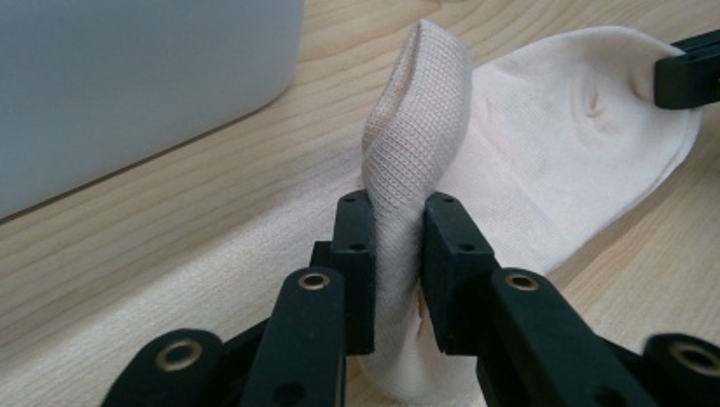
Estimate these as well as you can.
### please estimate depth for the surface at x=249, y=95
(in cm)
15 cm

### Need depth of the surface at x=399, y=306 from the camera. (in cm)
9 cm

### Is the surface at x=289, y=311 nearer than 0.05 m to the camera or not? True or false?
false

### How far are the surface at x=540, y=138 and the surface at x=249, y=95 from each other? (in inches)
5 in

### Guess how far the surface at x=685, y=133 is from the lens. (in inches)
7 in

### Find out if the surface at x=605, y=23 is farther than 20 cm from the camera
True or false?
true

